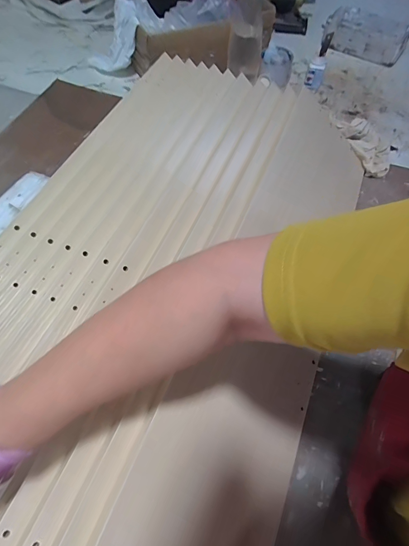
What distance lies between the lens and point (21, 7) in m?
0.966

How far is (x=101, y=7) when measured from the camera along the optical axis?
3.173 feet

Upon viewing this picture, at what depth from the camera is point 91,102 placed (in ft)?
2.487

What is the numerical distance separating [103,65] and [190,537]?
982 millimetres

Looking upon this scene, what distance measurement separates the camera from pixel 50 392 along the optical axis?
0.210 metres

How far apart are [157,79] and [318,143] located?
312 mm

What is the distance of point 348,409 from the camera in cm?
38.9

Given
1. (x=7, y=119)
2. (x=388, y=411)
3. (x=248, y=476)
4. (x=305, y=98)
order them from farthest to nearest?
1. (x=7, y=119)
2. (x=305, y=98)
3. (x=248, y=476)
4. (x=388, y=411)

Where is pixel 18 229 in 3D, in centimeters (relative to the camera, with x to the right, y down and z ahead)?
(-22.7, -5.3, 39.1)

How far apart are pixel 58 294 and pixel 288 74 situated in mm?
797

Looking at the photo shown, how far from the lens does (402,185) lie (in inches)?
24.47

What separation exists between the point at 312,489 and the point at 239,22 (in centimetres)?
88.5

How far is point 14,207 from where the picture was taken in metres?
0.442

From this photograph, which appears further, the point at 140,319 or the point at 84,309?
the point at 84,309

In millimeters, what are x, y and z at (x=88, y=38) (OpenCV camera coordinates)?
(-324, -651, 912)

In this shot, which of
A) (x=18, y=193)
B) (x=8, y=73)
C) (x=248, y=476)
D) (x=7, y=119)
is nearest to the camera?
(x=248, y=476)

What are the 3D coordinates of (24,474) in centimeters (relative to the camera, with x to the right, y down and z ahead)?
(-15.2, 17.1, 26.1)

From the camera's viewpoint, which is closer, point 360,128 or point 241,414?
point 241,414

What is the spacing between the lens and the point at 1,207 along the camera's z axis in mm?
442

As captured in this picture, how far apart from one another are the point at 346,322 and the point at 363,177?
549 millimetres

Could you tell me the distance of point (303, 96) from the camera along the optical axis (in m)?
0.581

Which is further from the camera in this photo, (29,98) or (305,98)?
(29,98)

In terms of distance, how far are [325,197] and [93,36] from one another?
0.800 m
